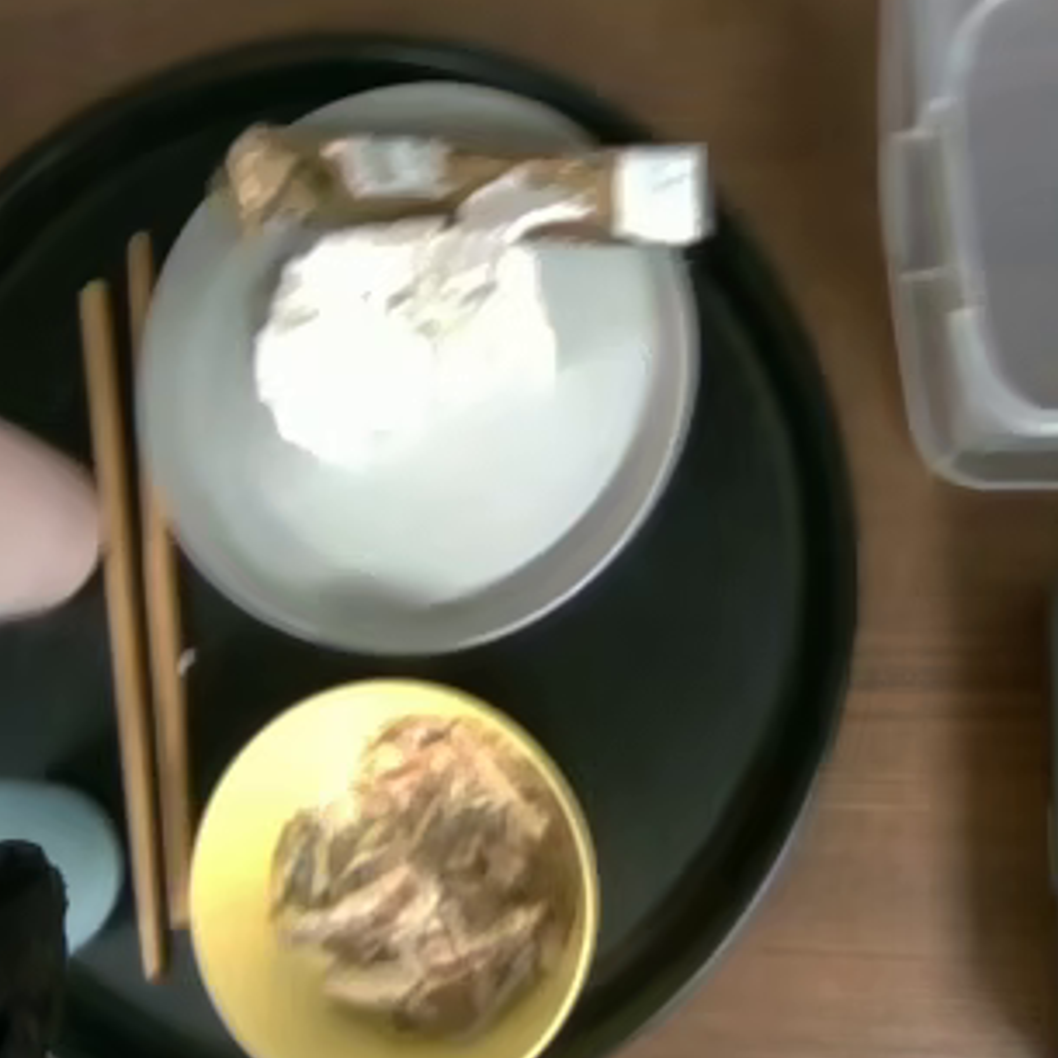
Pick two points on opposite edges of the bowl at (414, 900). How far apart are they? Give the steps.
True span ≈ 11.7 cm
Opposite edges: (192, 900), (594, 900)
Apparent span = 594 − 192 = 402 px
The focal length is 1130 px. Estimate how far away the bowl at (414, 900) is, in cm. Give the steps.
Depth = focal length × true span / apparent span = 1130 × 11.7 / 402 = 32.9 cm
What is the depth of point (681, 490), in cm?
36.3
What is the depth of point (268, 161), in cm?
35.8
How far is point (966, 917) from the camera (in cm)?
33.4
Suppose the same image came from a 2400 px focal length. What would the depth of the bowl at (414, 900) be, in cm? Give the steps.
Depth = focal length × true span / apparent span = 2400 × 11.7 / 402 = 69.9 cm
